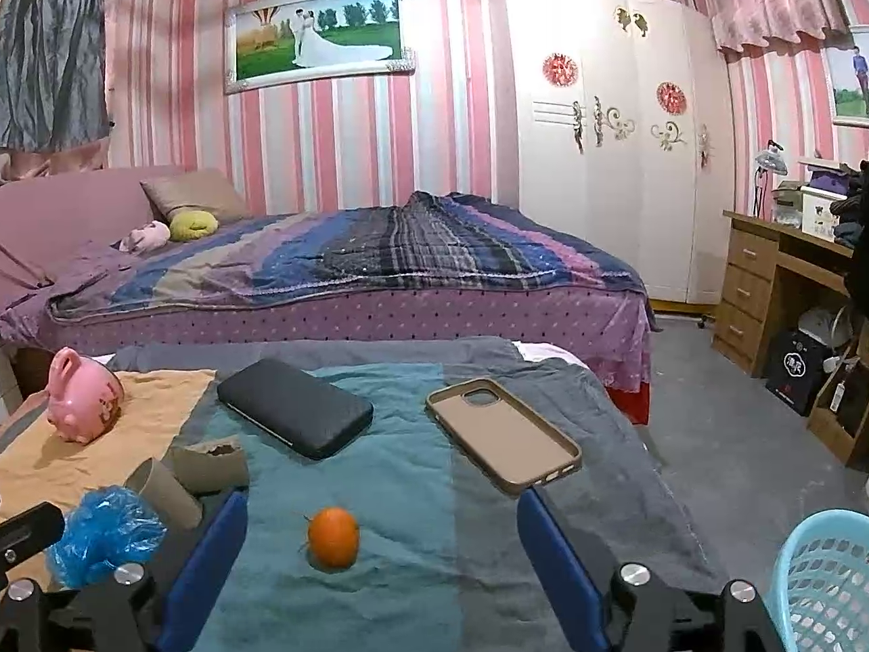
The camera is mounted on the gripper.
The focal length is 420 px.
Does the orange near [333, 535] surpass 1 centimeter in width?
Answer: Yes.
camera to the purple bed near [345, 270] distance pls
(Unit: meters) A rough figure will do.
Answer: 0.94 meters.
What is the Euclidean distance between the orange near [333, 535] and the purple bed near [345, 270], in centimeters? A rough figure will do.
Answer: 79 centimeters.
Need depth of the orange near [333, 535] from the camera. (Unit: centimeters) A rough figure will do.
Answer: 23 centimeters.
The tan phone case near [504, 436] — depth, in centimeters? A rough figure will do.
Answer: 33 centimeters.
